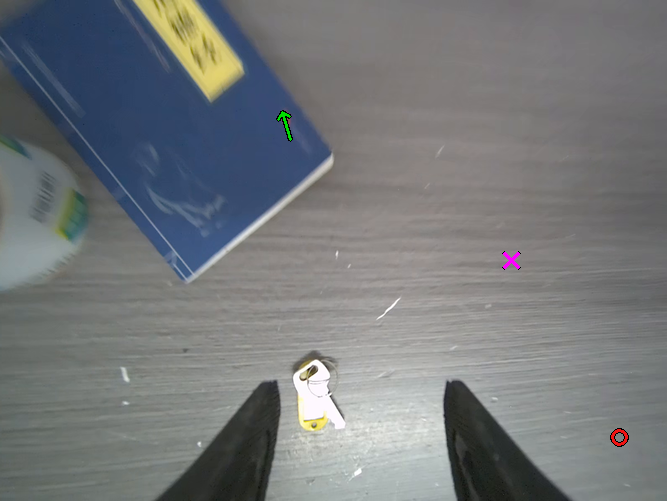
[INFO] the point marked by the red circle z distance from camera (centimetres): 22.9
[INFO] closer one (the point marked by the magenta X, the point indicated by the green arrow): point indicated by the green arrow
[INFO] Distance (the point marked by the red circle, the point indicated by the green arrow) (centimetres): 37.6
